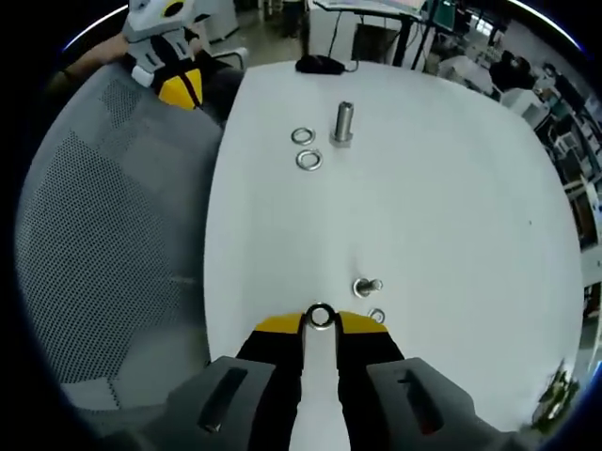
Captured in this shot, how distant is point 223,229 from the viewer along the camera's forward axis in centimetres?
22.9

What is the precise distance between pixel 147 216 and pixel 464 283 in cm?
40.5

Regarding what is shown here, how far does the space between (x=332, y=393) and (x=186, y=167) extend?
1.121 feet

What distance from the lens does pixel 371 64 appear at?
390mm

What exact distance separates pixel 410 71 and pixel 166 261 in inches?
27.61

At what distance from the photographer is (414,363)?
0.164ft

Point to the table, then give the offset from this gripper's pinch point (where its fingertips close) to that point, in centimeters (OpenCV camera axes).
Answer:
(451, 188), offset (20.7, -11.5, 12.5)

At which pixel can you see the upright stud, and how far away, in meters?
(367,286), 0.170 meters

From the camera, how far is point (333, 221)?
0.232 meters

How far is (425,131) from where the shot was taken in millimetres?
294

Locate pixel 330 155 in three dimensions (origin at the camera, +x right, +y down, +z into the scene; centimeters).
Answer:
(2.6, -9.9, 26.6)

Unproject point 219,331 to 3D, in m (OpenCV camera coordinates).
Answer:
(-0.105, 0.120, 0.187)

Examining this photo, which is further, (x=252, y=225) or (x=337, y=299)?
(x=252, y=225)

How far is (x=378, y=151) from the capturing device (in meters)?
0.270

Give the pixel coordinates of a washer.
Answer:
[320, 317]

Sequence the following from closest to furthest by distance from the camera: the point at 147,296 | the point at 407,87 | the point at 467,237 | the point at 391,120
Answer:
the point at 147,296 < the point at 467,237 < the point at 391,120 < the point at 407,87

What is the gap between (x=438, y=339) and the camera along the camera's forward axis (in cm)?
18.0

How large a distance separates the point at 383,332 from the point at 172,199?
26.4 cm

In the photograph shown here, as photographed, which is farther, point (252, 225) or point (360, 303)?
point (252, 225)

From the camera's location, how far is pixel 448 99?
1.156 ft
